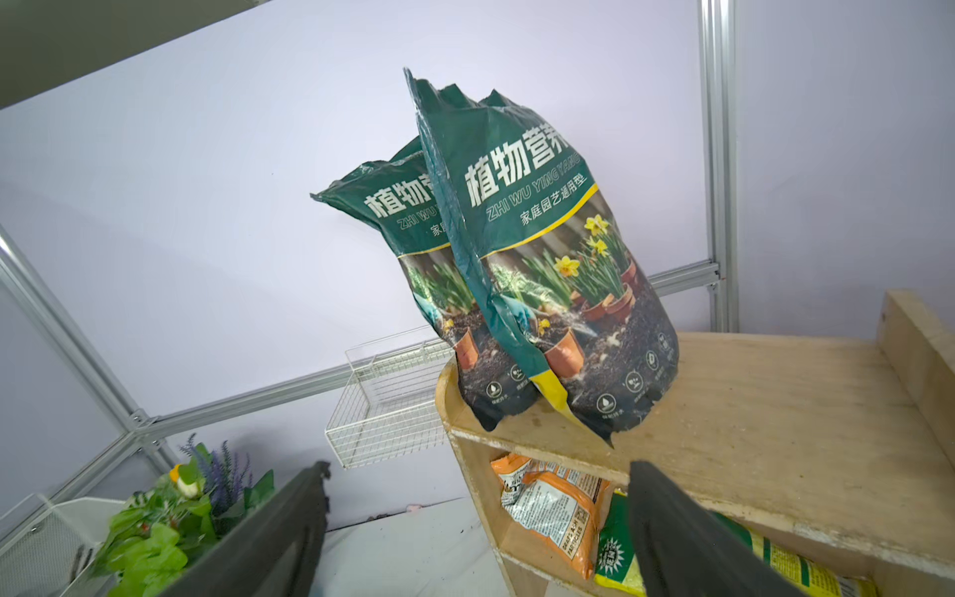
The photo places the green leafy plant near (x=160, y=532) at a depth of 0.447 m.
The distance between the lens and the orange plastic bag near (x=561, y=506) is 0.438 m.
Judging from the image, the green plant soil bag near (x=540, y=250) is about 0.298 m long.
